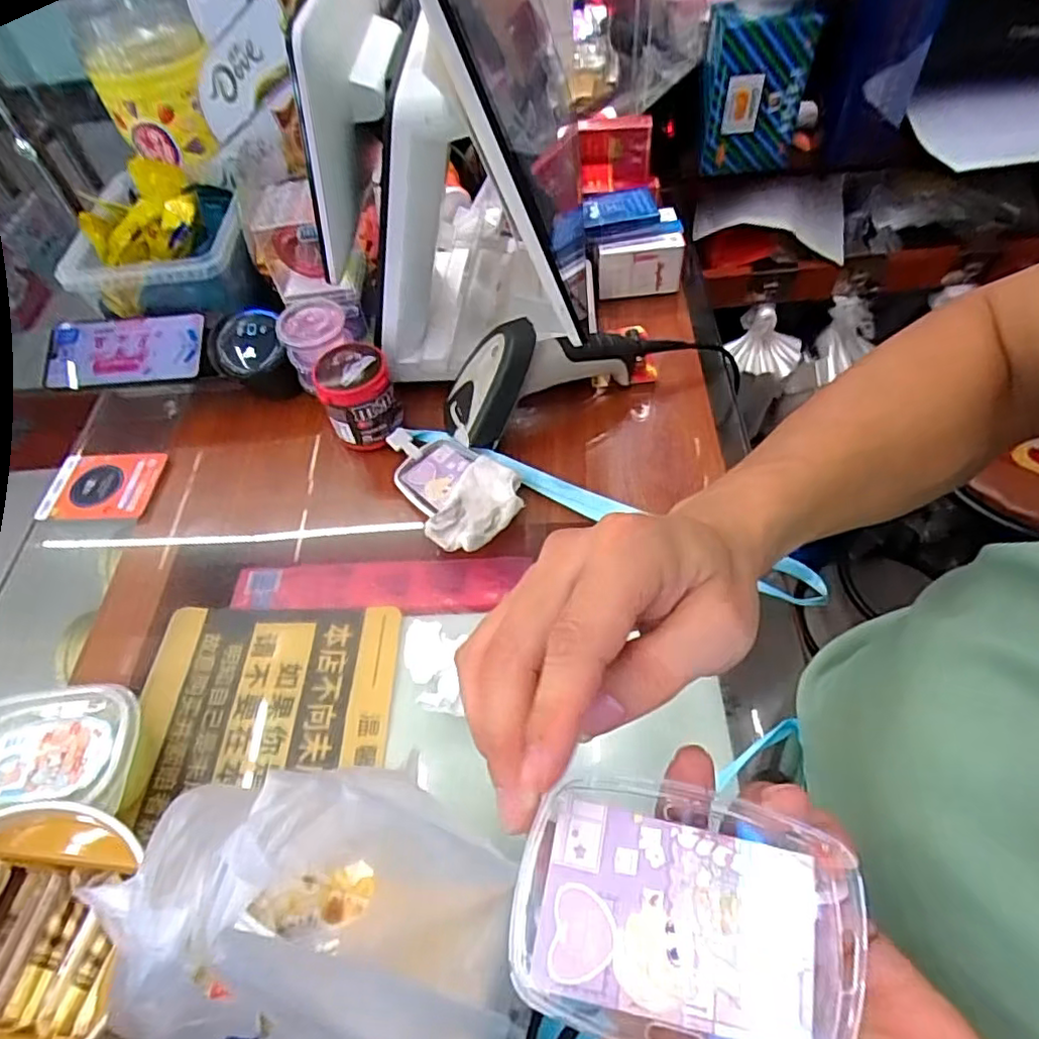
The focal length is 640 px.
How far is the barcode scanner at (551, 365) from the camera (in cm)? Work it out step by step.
Edge pixels: (458, 437), (663, 341)
Real size ≈ 20.5 cm
Size in the image = √((663 - 458)² + (437 - 341)²) = 226 px
Depth = focal length × real size / size in the image = 640 × 20.5 / 226 = 58.1 cm
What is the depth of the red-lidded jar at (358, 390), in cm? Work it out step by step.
Edge pixels: (341, 344), (374, 449)
Real size ≈ 10.1 cm
Size in the image = √((374 - 341)² + (449 - 344)²) = 110 px
Depth = focal length × real size / size in the image = 640 × 10.1 / 110 = 58.8 cm
